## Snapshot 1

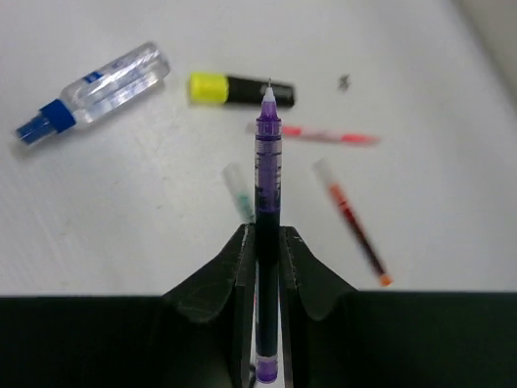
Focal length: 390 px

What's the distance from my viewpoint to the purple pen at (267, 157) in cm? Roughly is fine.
about 14 centimeters

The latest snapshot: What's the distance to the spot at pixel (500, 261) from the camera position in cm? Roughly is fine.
about 45 centimeters

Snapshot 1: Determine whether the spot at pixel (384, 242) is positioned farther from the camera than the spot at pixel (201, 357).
yes

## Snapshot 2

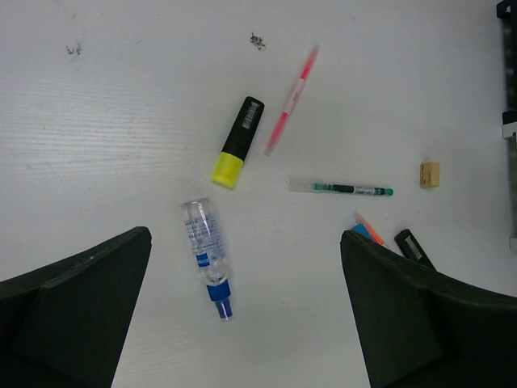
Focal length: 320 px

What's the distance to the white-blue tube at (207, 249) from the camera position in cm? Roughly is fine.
about 32 centimeters

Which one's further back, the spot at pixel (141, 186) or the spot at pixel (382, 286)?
the spot at pixel (141, 186)

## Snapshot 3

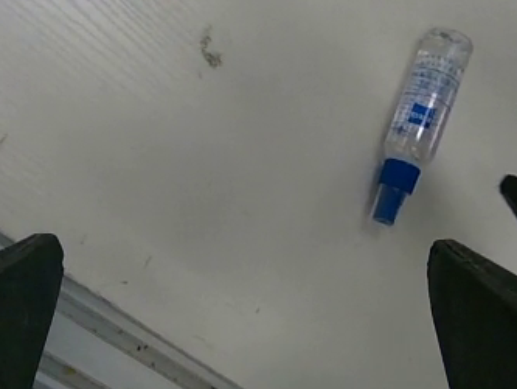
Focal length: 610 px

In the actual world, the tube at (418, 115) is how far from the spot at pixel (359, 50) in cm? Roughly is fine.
about 5 centimeters

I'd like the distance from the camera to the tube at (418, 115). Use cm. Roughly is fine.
about 36 centimeters

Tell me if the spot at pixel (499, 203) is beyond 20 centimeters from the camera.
yes

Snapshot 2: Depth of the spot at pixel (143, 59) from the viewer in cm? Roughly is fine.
about 34 centimeters

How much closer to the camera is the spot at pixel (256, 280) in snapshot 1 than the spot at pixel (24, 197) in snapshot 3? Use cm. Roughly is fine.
14 centimeters

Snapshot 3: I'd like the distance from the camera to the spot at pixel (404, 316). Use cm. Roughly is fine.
about 40 centimeters

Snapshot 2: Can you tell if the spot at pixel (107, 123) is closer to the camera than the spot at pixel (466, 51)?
yes

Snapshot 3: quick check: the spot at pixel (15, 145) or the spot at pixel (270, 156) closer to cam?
the spot at pixel (15, 145)

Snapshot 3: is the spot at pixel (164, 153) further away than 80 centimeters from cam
no

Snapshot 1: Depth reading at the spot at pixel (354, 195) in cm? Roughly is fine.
about 39 centimeters

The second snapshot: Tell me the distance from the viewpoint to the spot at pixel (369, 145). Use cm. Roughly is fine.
about 41 centimeters

